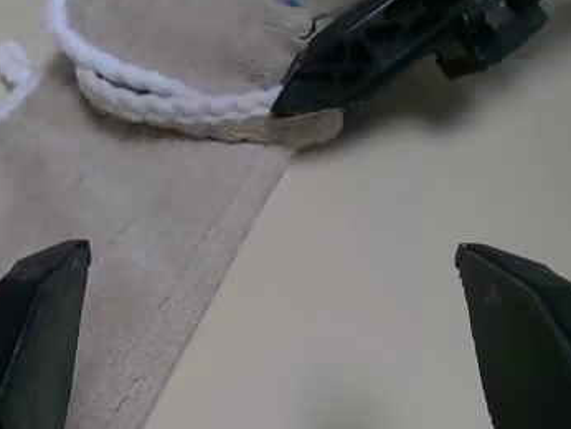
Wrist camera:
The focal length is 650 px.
What's the camera depth reading for pixel x=228, y=228?
Answer:
23.7 cm.
distance from camera to pixel x=380, y=413?
Answer:
19.3 cm.
29 cm — is pixel x=322, y=276 closer than that to the camera? (Y/N)
Answer:
Y.
In terms of distance from the camera, by what margin does pixel x=335, y=268 exceed pixel x=210, y=401?
Answer:
3.9 cm.
How far back from the lens is pixel x=545, y=121?
Answer:
29.6 cm.
Less than 60 cm between the lens and pixel x=283, y=65? (Y/N)
Answer:
Y.
Using depth, how far is pixel x=545, y=121 from pixel x=283, y=65?
Answer:
11.8 cm.
